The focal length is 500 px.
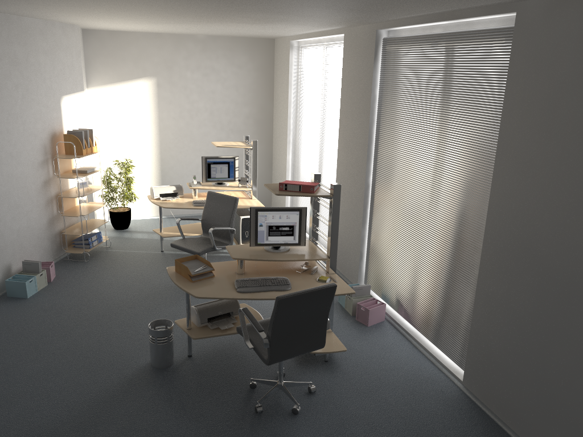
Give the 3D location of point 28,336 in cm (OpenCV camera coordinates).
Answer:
(-250, 112, 480)

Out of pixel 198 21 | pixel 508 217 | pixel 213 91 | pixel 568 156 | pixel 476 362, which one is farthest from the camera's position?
pixel 213 91

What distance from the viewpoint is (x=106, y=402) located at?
3909 mm

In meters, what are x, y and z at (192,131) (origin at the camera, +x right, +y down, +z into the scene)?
(-1.65, -1.45, 8.45)

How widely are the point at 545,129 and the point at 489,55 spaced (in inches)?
33.4

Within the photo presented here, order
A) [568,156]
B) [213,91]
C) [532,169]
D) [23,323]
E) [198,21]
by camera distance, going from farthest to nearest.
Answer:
[213,91] → [198,21] → [23,323] → [532,169] → [568,156]

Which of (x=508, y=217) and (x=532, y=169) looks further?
(x=508, y=217)

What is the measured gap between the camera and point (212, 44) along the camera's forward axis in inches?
321

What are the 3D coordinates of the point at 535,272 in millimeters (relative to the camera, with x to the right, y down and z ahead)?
(1639, 365, 3392)

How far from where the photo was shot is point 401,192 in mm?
5086

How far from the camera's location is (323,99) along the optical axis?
6.84 m

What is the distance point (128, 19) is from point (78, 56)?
1.59 metres

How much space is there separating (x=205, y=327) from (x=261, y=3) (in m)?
2.75

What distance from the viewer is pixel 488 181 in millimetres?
3862

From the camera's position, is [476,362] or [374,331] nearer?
[476,362]

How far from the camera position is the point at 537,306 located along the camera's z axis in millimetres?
3395

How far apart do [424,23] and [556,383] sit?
3.05 meters

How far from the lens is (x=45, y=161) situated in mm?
6270

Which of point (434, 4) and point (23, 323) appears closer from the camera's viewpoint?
point (434, 4)

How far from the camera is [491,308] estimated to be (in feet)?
12.6

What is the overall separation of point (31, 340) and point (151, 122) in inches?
173

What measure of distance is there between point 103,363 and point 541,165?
3.81 metres

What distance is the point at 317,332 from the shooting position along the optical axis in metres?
3.76
